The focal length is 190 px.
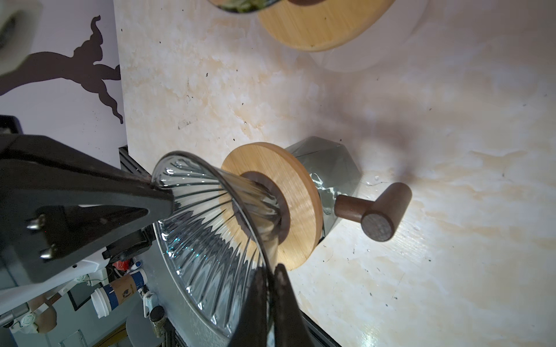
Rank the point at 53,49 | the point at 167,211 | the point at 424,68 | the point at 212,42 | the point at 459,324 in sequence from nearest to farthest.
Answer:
1. the point at 167,211
2. the point at 424,68
3. the point at 459,324
4. the point at 212,42
5. the point at 53,49

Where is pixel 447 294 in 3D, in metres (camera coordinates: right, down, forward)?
(0.169, 0.116, 0.186)

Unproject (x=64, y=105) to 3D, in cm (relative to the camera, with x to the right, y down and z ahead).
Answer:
(-51.8, -13.9, 49.0)

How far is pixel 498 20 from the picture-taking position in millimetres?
133

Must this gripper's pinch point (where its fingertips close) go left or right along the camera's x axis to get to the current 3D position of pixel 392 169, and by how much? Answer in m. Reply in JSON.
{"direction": "right", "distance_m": 0.121}

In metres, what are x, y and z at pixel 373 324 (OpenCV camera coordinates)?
(0.126, 0.183, 0.238)

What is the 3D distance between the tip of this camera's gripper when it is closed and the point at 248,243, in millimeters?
70

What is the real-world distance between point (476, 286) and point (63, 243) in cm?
31.4

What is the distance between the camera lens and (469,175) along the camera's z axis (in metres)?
0.159

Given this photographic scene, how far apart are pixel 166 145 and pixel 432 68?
1.508ft

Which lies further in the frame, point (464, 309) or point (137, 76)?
point (137, 76)

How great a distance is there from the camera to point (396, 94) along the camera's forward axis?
17.5 centimetres

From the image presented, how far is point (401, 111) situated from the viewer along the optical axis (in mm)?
175

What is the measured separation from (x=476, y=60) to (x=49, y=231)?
293 millimetres

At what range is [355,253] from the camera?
0.757ft

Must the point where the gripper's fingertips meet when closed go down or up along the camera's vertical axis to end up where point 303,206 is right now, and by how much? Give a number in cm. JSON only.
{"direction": "up", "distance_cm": 2.4}

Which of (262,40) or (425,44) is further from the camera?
(262,40)

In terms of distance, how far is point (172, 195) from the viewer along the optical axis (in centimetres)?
13.8

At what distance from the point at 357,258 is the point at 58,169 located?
27.0 cm

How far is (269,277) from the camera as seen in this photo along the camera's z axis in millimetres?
84

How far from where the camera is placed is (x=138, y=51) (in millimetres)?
419

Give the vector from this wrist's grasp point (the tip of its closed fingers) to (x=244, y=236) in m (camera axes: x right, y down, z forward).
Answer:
(-0.021, 0.006, 0.070)

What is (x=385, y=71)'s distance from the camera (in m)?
0.176

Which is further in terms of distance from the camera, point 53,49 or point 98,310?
point 98,310

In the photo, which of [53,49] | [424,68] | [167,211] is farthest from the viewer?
[53,49]

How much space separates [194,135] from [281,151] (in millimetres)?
277

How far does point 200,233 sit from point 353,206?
0.390 feet
